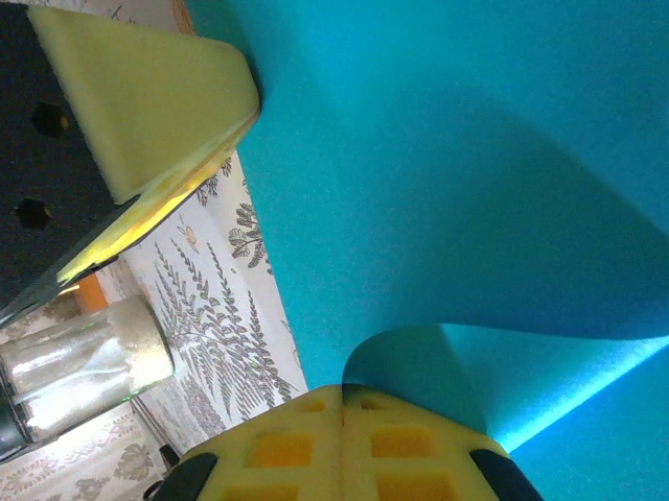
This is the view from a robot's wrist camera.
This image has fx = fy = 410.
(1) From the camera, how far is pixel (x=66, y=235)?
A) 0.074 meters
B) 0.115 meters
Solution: A
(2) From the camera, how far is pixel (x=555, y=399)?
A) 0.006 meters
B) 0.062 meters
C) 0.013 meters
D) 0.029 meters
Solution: B
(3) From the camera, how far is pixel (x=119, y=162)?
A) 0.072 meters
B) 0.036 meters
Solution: A
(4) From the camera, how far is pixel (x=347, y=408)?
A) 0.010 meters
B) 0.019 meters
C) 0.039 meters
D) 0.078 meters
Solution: D
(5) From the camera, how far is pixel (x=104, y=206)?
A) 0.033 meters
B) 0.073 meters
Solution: B
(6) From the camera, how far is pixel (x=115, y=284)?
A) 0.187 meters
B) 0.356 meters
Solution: B
